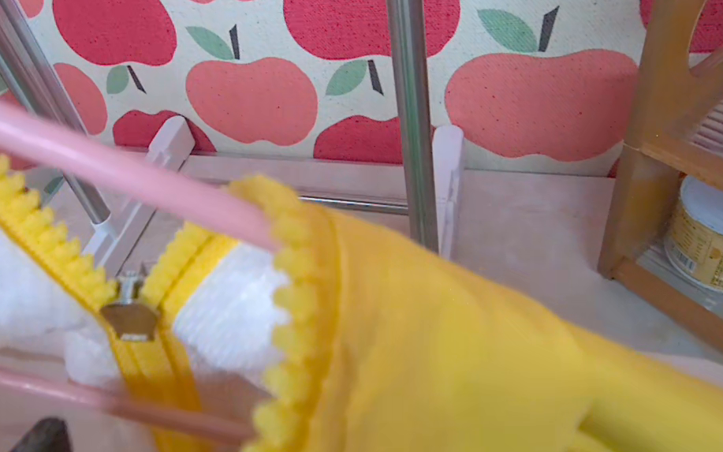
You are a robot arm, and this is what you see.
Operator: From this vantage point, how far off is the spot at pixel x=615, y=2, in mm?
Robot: 522 millimetres
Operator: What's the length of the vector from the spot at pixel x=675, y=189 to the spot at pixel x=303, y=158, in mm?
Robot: 410 millimetres
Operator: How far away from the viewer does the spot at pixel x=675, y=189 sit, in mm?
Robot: 484 millimetres
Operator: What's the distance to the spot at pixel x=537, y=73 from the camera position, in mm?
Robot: 583 millimetres
